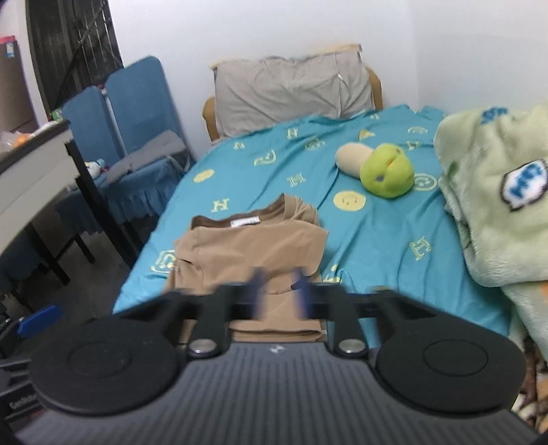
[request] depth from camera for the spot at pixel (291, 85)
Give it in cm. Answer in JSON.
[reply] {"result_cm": 95.9}
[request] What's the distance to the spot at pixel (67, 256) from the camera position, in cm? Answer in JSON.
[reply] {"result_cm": 135.6}
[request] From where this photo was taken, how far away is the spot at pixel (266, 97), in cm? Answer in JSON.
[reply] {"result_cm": 97.6}
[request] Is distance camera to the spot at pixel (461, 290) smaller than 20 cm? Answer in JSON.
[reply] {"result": false}
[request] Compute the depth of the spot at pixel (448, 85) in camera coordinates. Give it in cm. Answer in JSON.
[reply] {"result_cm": 83.6}
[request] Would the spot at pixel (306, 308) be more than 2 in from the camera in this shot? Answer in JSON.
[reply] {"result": true}
